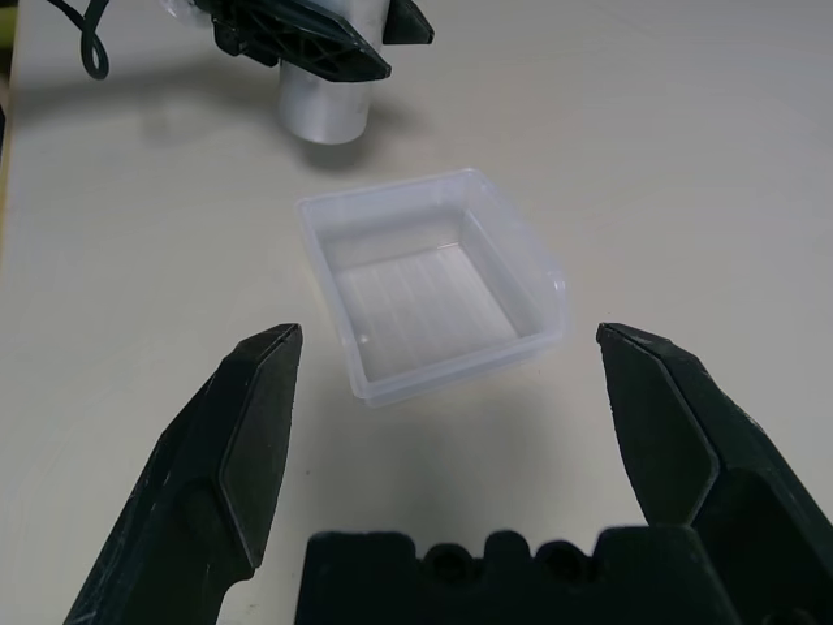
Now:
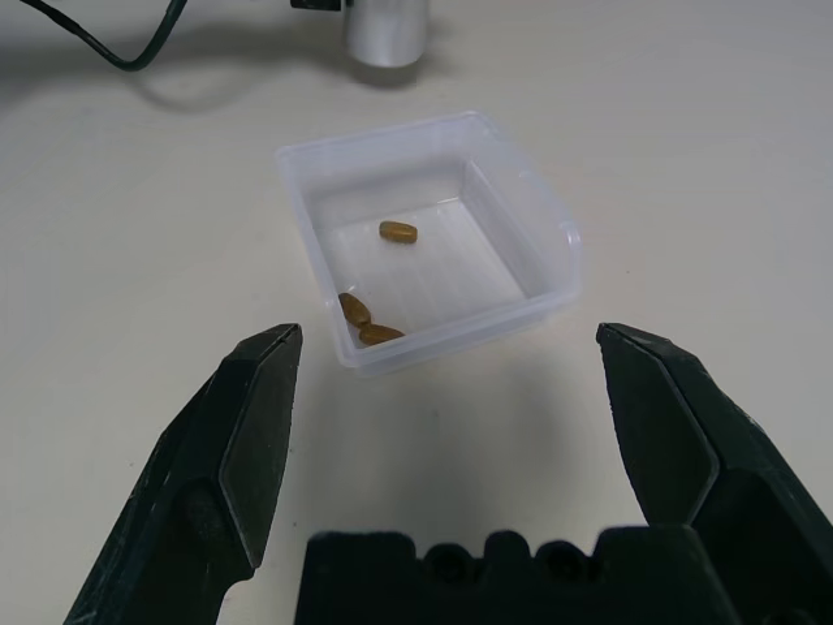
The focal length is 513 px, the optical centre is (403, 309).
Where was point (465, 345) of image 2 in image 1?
[465, 379]
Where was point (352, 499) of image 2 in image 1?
[364, 518]
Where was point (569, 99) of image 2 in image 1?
[557, 152]
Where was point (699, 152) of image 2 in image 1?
[675, 203]
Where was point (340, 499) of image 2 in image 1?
[354, 518]
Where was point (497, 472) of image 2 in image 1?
[495, 494]
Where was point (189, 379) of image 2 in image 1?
hidden
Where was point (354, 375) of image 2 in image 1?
[365, 406]
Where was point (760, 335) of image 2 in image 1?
[729, 371]
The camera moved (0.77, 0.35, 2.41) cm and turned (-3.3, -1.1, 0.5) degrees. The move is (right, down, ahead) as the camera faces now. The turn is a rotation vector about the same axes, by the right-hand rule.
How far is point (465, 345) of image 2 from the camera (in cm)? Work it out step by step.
Same point in image 1: (465, 379)
Lens distortion: small
With the camera's turn undone = (465, 379) rotated by (3.3, 1.1, -0.5) degrees = (475, 349)
Parallax in x = 475 - 465 = 10 px
Pixels from centre = 475 - 403 = 72 px
Depth = (focal length * move right - pixels from centre * move ahead) / parallax = (513 * 0.77 - 72 * 2.41) / 10 = (395.01 - 173.52) / 10 = 221.49 / 10 = 22.1 cm
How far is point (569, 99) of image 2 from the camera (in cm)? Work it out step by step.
Same point in image 1: (557, 152)
Lens distortion: small
With the camera's turn undone = (557, 152) rotated by (3.3, 1.1, -0.5) degrees = (569, 117)
Parallax in y = 117 - 99 = 18 px
Pixels from centre = 117 - 309 = -192 px
Depth = (focal length * move down - pixels from centre * move ahead) / parallax = (513 * 0.35 - (-192) * 2.41) / 18 = (179.55 - (-462.72)) / 18 = 642.27 / 18 = 35.7 cm
